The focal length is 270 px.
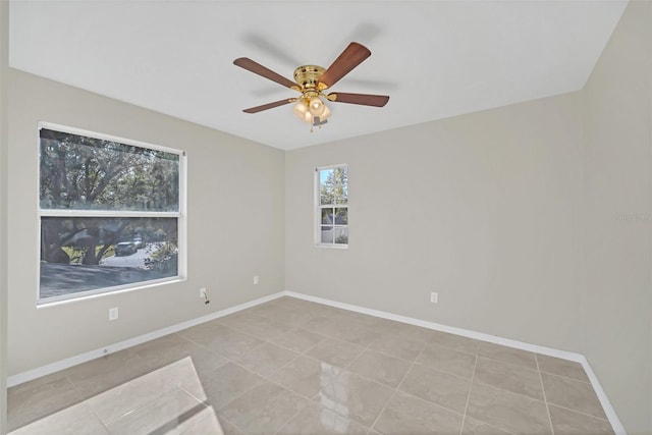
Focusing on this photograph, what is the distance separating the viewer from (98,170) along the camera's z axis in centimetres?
268

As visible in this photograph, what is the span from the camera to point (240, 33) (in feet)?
5.88

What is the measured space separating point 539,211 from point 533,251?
1.32ft

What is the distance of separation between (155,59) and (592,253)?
12.5 ft

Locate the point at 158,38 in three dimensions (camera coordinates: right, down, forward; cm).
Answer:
(-113, -121, 183)

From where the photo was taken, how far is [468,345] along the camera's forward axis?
285cm

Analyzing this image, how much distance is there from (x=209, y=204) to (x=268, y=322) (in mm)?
1730

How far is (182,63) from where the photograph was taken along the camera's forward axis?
2.12 meters

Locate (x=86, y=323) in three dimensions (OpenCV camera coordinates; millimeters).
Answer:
(-2231, 985, 2518)

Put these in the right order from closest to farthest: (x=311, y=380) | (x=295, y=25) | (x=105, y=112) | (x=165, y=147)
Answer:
(x=295, y=25) < (x=311, y=380) < (x=105, y=112) < (x=165, y=147)

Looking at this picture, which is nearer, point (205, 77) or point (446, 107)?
point (205, 77)

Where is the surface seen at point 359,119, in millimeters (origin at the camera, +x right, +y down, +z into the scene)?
(403, -1191, 3297)

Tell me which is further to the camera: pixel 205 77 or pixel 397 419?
pixel 205 77

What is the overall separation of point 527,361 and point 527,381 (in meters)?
0.39

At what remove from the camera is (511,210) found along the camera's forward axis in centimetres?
283

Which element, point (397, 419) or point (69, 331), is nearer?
point (397, 419)

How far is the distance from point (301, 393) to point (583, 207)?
293cm

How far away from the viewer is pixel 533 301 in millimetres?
2721

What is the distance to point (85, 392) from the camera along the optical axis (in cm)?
206

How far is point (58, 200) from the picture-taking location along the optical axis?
2428 millimetres

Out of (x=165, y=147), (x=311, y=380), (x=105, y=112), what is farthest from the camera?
(x=165, y=147)

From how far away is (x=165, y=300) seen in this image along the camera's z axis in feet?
10.2

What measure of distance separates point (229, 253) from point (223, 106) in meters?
1.96
